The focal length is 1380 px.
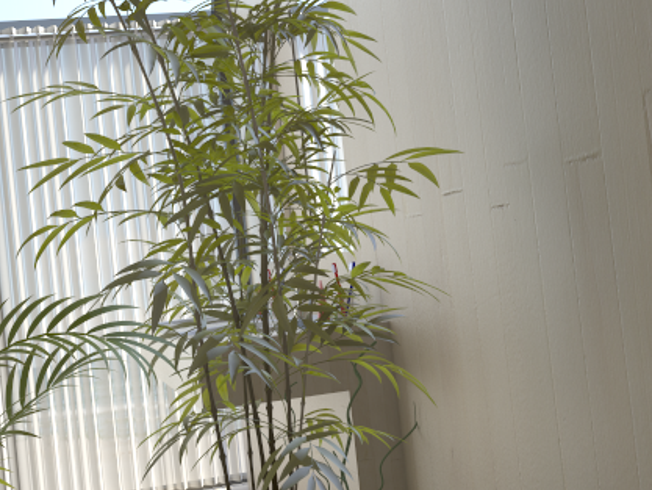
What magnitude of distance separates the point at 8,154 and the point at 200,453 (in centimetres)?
154

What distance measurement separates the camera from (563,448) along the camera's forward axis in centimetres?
261

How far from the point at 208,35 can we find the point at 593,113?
0.68m

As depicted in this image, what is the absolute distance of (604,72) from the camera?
2232 mm

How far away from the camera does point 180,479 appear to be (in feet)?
20.4

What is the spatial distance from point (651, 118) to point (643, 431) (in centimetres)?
52

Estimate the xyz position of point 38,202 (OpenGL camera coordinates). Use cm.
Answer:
(-123, 19, -618)

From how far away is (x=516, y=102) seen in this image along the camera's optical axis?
2665 millimetres

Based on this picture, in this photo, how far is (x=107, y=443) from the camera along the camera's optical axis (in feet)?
20.4

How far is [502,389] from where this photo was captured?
2942 mm

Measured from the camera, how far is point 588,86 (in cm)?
230

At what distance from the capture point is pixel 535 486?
2.80 m

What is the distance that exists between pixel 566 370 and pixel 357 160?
1.64m

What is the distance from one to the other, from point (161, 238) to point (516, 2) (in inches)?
152

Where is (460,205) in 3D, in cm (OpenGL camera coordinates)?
(30, 9, -311)

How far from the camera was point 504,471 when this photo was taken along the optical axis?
2994mm

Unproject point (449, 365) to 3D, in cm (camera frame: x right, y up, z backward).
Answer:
(30, -29, -333)
